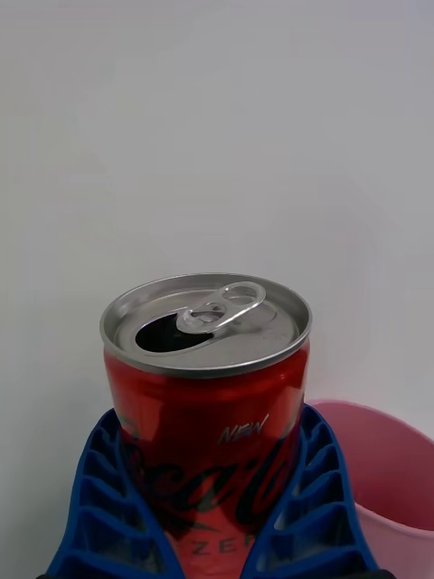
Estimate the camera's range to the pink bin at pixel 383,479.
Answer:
Close to 38 centimetres.
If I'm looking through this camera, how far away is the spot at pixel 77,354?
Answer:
Roughly 22 centimetres.
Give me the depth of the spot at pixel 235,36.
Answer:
The camera is 21 centimetres from the spot at pixel 235,36.
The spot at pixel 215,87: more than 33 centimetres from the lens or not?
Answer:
no
